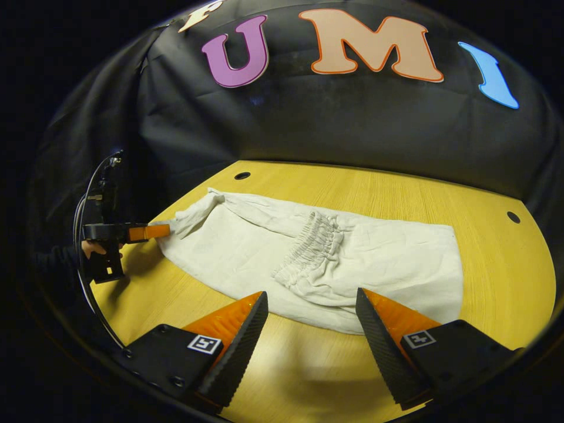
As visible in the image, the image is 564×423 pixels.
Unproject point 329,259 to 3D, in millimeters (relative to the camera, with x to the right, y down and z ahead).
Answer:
(65, 78, 252)

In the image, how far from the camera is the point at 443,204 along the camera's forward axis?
13.33 inches

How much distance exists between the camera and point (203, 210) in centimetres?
41.4

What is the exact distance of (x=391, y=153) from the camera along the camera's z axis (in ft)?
1.484

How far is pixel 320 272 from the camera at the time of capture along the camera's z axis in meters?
0.237

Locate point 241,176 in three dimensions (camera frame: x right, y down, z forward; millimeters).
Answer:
(-149, -142, 662)

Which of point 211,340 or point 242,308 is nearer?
point 211,340

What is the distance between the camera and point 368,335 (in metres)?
0.095

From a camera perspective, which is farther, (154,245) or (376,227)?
(154,245)

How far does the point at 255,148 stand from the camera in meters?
0.669

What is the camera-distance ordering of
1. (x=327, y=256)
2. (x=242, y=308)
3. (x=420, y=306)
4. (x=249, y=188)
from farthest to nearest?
(x=249, y=188)
(x=327, y=256)
(x=420, y=306)
(x=242, y=308)

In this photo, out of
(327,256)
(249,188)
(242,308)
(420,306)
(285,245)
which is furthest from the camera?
(249,188)

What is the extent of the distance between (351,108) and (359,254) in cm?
42.2

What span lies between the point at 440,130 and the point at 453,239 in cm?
33.6

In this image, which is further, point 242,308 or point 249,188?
point 249,188

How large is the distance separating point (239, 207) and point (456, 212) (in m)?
0.512

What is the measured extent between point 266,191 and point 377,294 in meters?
0.454

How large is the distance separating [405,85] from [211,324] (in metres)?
0.589

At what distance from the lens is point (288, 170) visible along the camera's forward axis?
63.0 centimetres

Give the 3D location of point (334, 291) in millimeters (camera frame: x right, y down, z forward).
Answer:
(61, 109, 203)

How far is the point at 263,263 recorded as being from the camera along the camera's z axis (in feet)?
0.967

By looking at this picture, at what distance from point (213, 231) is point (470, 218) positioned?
0.584 meters

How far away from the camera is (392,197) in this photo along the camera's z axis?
15.79 inches
